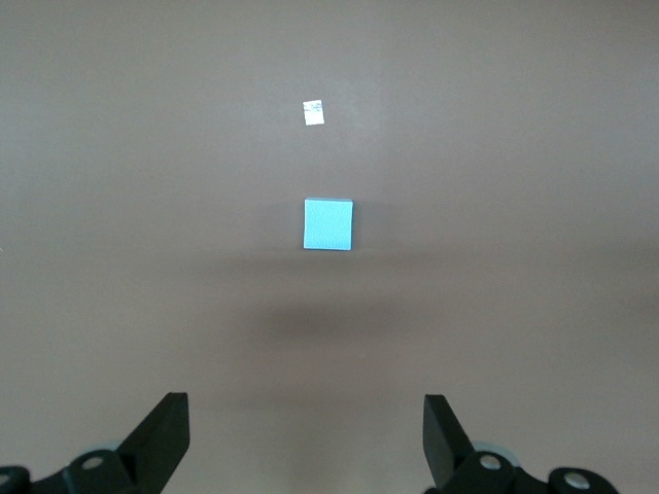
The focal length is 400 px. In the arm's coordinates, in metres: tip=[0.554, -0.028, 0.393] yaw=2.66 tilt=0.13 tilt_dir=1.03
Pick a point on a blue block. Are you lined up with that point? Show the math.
Blue block: pixel (327, 216)
Going straight down, the gripper lands at: (326, 240)
Offset right in the picture ~ 0.002 m
Offset up in the picture ~ 0.030 m
Picture right, in the arm's axes = (cos(yaw), sin(yaw)) = (cos(2.66), sin(2.66)) = (-0.886, 0.463)
Picture up, in the arm's axes = (-sin(yaw), cos(yaw)) = (-0.463, -0.886)
Move = offset right * picture right + offset up * picture up = 0.002 * (-0.886, 0.463) + 0.030 * (-0.463, -0.886) = (-0.016, -0.026) m
New position = tip + move = (0.554, -0.028) + (-0.016, -0.026) = (0.538, -0.054) m
Distance to move = sqrt((-0.016)**2 + (-0.026)**2) = 0.031 m
Lined up (within 0.02 m)? 0.031 >= 0.02, so no
